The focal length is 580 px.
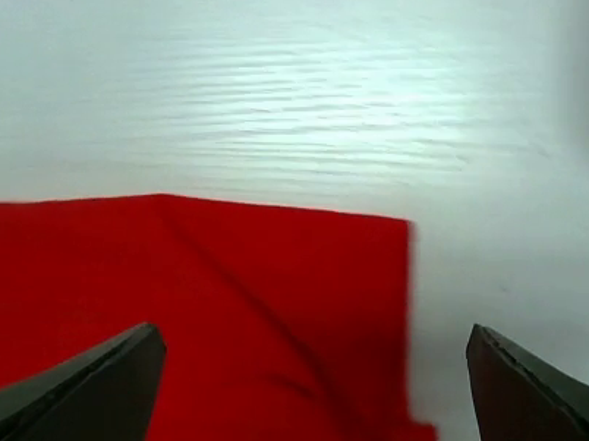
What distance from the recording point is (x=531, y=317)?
25.4 centimetres

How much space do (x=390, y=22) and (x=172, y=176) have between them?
122 millimetres

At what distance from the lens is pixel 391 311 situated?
266 millimetres

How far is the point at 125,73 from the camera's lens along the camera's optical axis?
28.2 cm

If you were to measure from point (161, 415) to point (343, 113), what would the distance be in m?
0.176

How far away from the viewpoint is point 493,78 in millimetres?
251

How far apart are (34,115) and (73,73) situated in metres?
0.029

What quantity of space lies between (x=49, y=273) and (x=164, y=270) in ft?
0.195

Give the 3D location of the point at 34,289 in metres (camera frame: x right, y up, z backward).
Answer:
(-0.130, -0.035, -0.295)

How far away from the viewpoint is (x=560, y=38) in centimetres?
24.4

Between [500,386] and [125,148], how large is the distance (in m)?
0.220

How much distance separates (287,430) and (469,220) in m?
0.136

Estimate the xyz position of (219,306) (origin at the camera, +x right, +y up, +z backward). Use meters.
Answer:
(-0.037, -0.043, -0.282)

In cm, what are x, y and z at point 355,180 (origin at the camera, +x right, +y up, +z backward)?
(2.8, 1.8, -26.5)

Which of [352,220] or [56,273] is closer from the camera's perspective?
[352,220]

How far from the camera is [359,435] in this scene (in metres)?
0.273

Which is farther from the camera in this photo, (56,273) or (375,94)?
(56,273)

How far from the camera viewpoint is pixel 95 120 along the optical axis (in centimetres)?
28.7

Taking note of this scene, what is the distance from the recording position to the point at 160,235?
0.932 feet

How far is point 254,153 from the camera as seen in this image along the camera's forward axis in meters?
0.273
